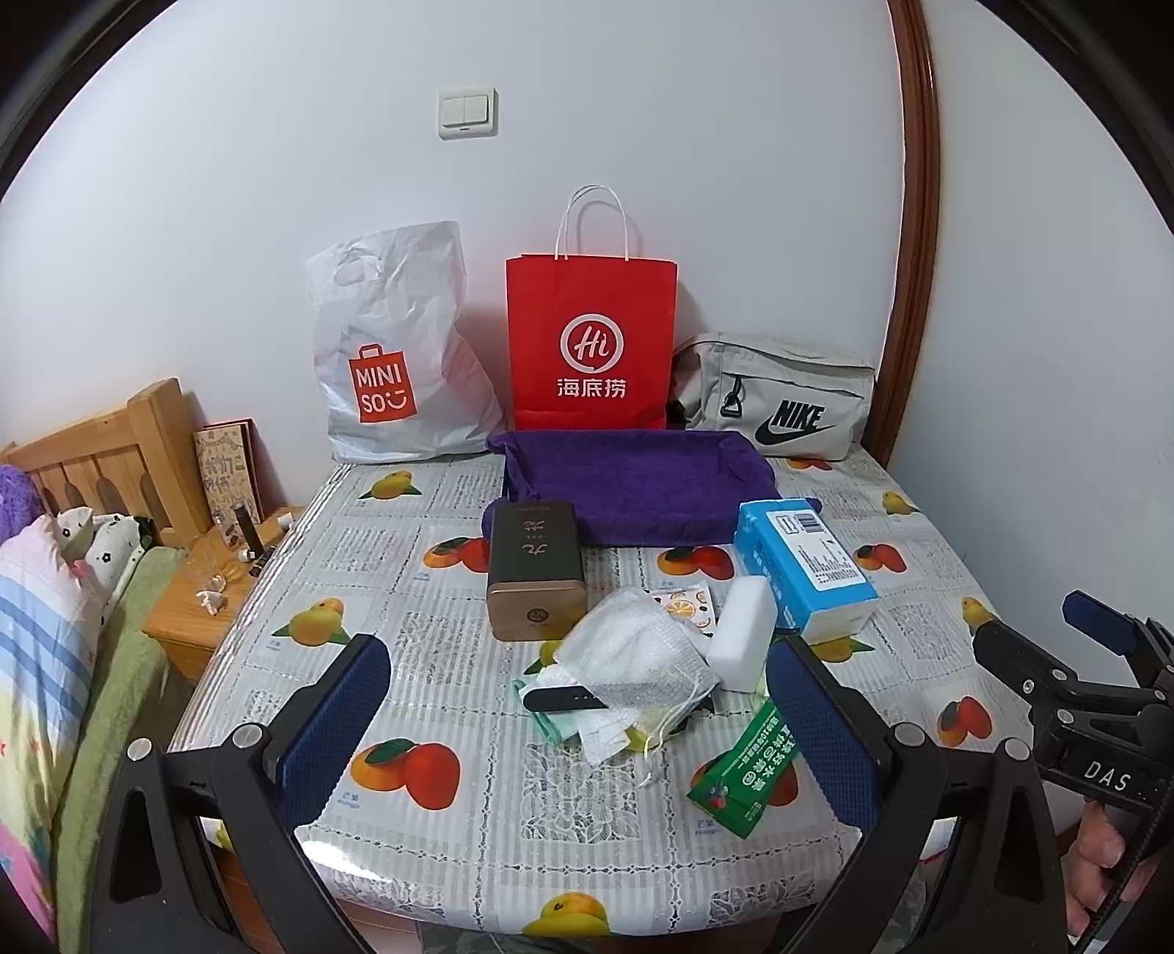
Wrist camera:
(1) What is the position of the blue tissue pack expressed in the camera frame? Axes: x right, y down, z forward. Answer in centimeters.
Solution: (20.5, 5.1, 37.6)
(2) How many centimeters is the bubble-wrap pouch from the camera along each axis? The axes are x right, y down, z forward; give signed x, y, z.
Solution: (4.0, 9.9, 31.8)
